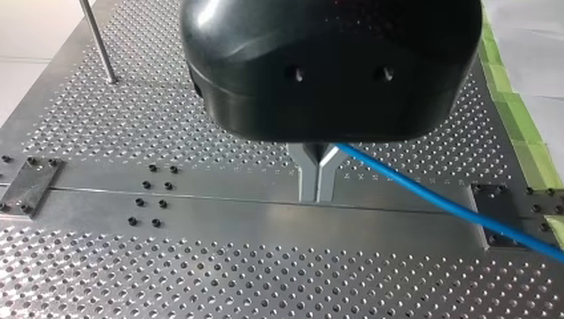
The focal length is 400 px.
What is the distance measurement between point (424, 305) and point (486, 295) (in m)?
0.07

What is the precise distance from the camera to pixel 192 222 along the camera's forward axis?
1.704ft

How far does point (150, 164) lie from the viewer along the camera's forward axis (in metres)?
0.58

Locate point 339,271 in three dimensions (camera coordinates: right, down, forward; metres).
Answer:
(0.063, 0.118, 0.479)

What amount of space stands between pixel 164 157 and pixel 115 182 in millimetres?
75

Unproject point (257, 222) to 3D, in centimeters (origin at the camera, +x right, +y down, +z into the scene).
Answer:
(-3.8, 6.5, 52.1)

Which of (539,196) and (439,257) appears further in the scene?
(539,196)

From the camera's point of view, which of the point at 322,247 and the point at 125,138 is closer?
the point at 322,247

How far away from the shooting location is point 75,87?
2.267ft

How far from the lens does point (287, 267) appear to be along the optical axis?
1.579 ft

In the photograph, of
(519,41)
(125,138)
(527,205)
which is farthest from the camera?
(519,41)

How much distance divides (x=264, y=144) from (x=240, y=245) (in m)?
0.18

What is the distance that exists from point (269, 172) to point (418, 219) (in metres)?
0.21

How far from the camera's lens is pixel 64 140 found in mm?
609

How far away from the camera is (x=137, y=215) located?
1.720 feet

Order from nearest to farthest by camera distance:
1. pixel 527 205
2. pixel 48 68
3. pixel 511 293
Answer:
pixel 511 293, pixel 527 205, pixel 48 68

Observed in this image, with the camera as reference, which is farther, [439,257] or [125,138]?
[125,138]

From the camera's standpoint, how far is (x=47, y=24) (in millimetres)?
1545

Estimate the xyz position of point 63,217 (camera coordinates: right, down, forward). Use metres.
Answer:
(-0.286, 0.058, 0.520)

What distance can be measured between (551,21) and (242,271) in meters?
0.86

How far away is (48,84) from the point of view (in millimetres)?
693

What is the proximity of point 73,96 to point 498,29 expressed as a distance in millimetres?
827

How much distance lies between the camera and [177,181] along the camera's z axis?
56.2 centimetres
